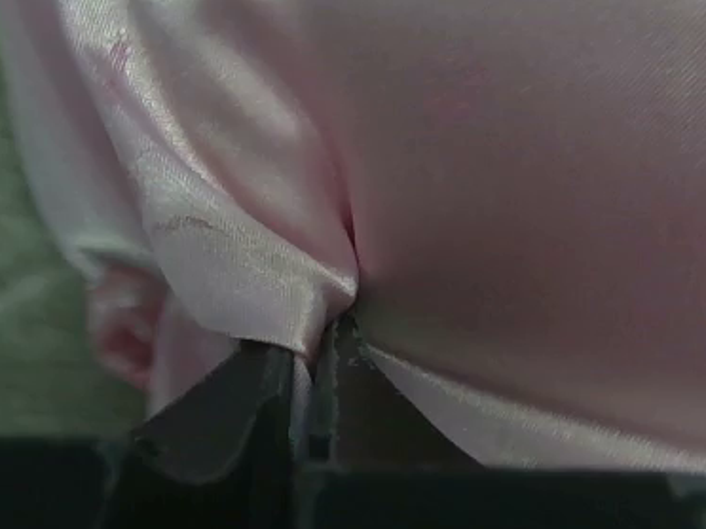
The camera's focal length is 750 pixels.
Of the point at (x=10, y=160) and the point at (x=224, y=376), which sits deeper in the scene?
The point at (x=10, y=160)

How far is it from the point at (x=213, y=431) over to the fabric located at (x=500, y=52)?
3.7 in

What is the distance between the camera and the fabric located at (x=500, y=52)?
5.5 in

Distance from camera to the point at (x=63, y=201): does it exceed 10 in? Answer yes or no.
No

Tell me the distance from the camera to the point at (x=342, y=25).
5.8 in

